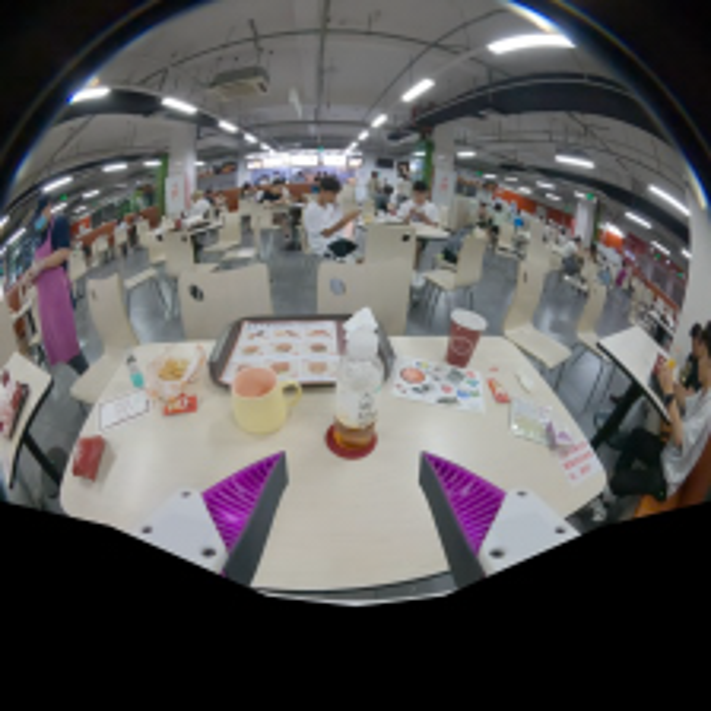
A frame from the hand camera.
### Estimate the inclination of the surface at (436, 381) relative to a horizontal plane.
1°

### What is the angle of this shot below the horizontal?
36°

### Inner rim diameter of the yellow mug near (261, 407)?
0.079 metres

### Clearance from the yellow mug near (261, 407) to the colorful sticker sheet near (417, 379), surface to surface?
0.207 metres

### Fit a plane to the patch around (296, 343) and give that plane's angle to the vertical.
89°

